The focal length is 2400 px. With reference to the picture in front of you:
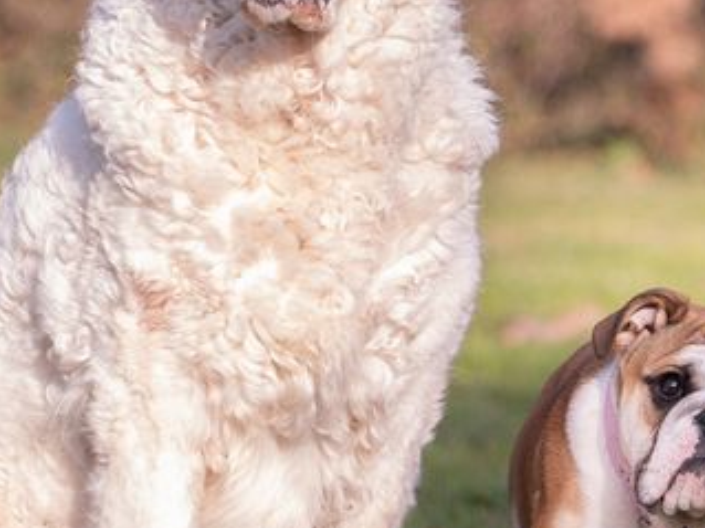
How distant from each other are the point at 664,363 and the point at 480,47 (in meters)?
11.7

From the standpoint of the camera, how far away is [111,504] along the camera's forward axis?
4262 mm

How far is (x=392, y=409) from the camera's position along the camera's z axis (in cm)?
440

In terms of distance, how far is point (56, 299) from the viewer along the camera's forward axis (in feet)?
14.3

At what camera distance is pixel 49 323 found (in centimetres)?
437

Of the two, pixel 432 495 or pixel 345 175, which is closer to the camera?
pixel 345 175

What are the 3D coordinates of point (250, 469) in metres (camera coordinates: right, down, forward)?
(-0.18, 0.37, 4.33)

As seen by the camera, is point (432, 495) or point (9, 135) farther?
point (9, 135)

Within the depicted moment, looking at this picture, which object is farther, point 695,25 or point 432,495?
point 695,25

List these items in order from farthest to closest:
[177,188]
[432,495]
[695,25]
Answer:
[695,25], [432,495], [177,188]

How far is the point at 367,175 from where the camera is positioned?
172 inches

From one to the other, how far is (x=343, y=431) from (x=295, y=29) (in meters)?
0.73

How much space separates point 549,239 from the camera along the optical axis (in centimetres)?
1250

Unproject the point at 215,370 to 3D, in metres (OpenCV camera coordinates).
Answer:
(-0.24, 0.19, 4.23)

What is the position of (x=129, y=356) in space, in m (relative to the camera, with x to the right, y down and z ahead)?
(-0.39, 0.16, 4.23)

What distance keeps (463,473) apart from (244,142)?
3664 mm

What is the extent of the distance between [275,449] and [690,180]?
1153 centimetres

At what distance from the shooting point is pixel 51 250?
4399 mm

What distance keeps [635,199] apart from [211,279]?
10034 millimetres

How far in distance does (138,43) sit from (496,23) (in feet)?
40.0

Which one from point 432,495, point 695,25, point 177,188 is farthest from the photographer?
point 695,25

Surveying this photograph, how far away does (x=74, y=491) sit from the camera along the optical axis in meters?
4.48

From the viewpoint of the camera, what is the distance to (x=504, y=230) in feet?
42.5
